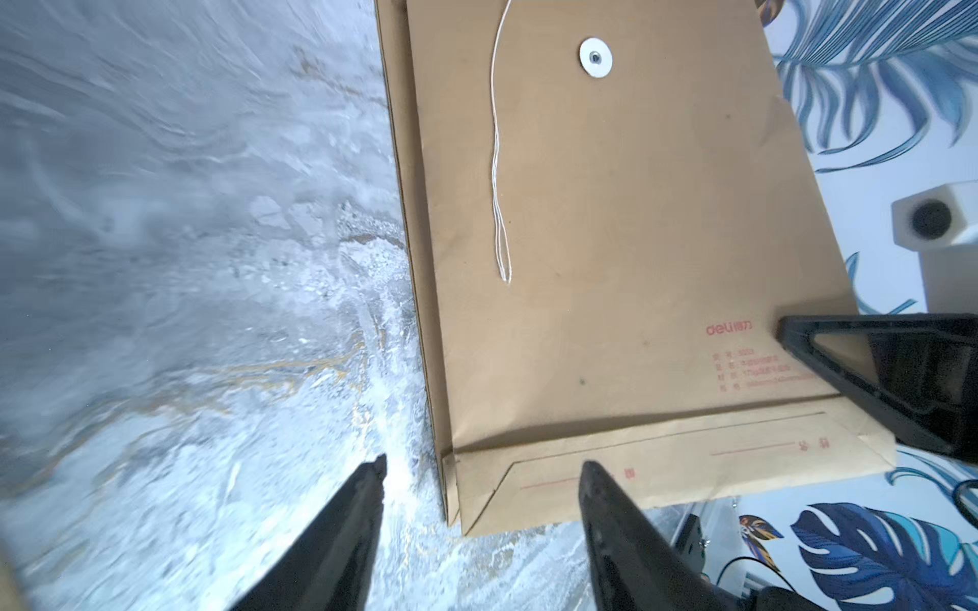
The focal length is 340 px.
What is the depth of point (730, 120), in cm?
23.2
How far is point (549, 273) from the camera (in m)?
0.20
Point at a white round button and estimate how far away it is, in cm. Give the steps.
Position in the image: (596, 54)
Endpoints: (586, 39), (605, 75)
Span in pixels = √((605 - 586)² + (75 - 39)²) = 41 px
Actual span ≈ 2.6 cm
Depth = focal length × actual span / span in pixels = 340 × 2.6 / 41 = 21.6 cm
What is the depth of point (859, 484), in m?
0.51
